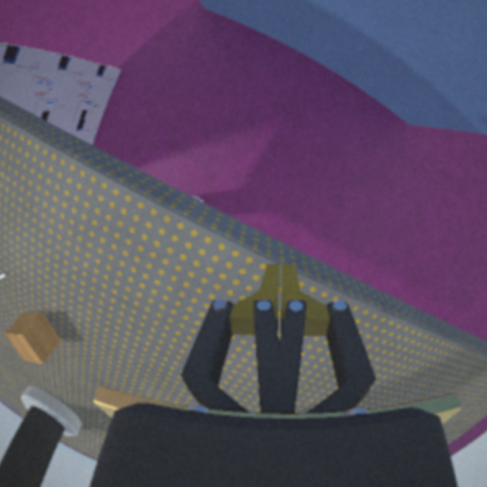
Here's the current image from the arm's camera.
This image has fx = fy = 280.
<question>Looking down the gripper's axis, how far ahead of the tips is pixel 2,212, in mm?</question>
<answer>21</answer>
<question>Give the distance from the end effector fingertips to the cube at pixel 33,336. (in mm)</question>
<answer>201</answer>
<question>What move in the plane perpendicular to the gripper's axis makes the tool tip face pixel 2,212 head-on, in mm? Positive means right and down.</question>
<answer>-199, -17</answer>
